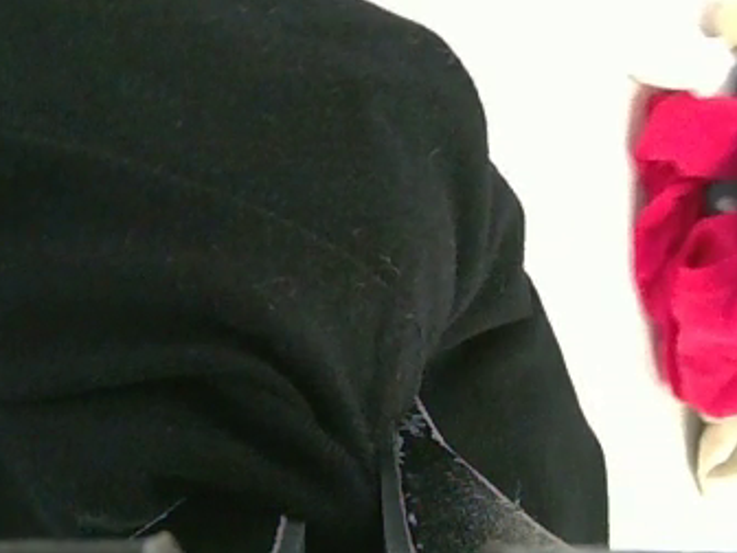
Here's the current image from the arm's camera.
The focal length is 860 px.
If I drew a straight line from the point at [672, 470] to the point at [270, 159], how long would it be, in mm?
715
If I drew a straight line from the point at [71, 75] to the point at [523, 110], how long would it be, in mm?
491
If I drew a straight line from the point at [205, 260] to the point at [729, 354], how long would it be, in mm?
643
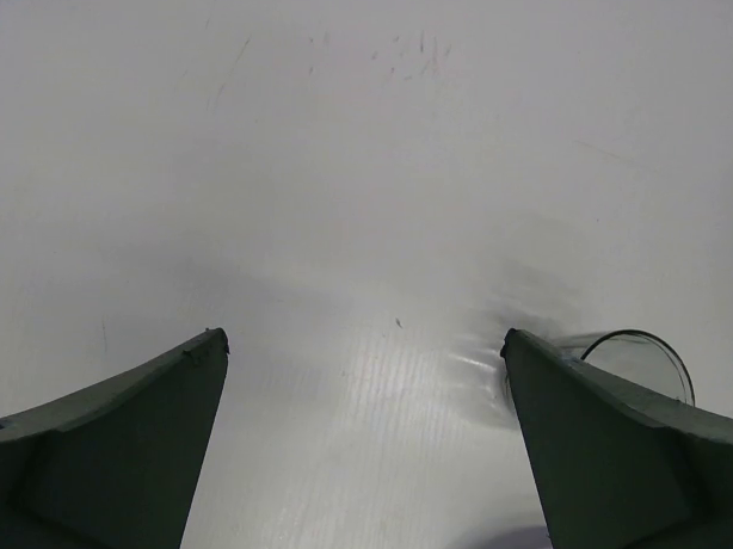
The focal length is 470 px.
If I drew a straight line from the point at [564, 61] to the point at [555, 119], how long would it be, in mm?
50
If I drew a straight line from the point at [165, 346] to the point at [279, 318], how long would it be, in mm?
71
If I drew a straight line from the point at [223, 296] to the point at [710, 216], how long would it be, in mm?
392
